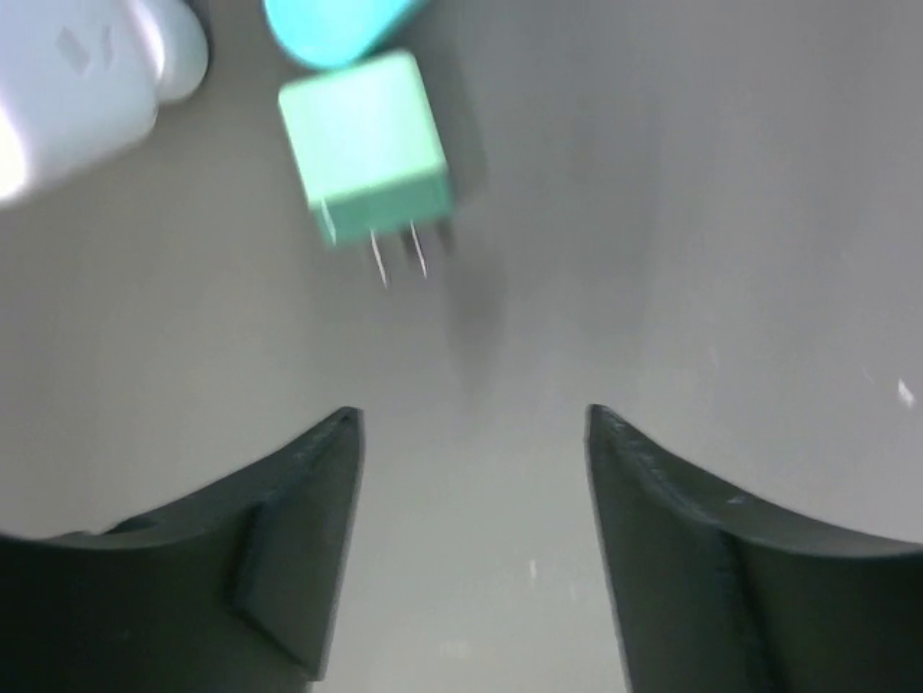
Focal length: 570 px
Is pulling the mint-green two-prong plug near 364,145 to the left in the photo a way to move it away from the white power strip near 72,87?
no
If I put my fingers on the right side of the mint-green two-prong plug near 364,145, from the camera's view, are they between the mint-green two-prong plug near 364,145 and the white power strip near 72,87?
no
